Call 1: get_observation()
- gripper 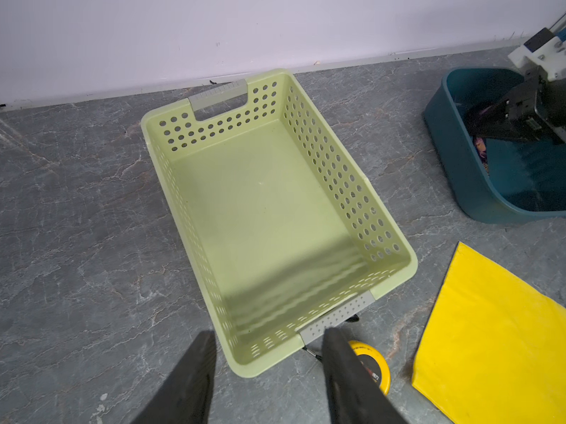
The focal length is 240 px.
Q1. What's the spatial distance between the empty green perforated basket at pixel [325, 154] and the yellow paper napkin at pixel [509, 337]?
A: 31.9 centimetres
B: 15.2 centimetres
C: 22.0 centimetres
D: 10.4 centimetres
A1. A: 31.9 centimetres

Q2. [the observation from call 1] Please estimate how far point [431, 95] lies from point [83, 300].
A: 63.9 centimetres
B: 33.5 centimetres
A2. A: 63.9 centimetres

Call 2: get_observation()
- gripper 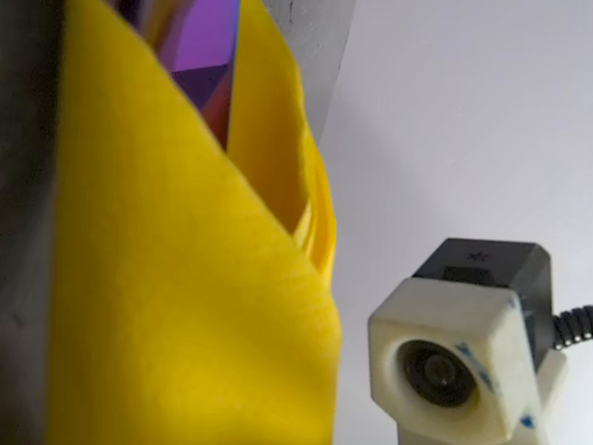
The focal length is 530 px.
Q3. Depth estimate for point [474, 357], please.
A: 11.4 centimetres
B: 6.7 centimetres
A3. A: 11.4 centimetres

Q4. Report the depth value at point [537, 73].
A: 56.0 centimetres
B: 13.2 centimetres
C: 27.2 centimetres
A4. A: 56.0 centimetres

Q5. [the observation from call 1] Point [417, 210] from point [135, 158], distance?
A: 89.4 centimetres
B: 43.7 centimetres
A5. B: 43.7 centimetres

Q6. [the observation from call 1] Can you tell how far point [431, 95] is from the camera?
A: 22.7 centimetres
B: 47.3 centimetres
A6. B: 47.3 centimetres

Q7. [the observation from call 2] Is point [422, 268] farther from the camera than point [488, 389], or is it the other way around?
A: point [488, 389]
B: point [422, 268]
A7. B: point [422, 268]

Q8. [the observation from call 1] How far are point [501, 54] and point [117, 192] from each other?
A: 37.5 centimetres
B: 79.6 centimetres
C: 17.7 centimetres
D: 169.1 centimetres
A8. B: 79.6 centimetres

